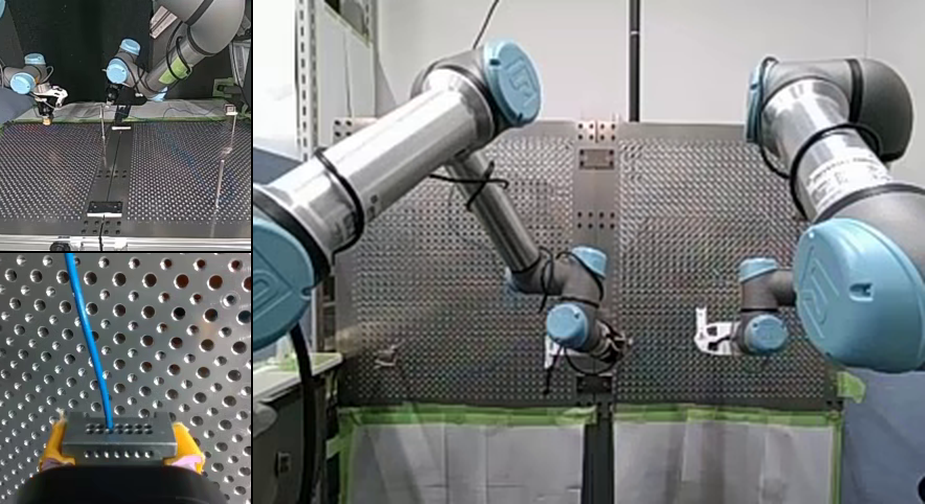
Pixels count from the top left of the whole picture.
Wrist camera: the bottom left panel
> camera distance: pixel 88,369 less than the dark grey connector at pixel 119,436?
no
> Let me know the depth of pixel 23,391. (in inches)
Around 10.6 in.
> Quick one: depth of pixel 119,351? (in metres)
It's about 0.231 m away.
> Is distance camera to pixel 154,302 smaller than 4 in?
no
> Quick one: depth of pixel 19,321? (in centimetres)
Somewhere near 24.0 cm.
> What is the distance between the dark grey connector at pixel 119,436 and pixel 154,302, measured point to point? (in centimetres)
Around 12.4 cm.
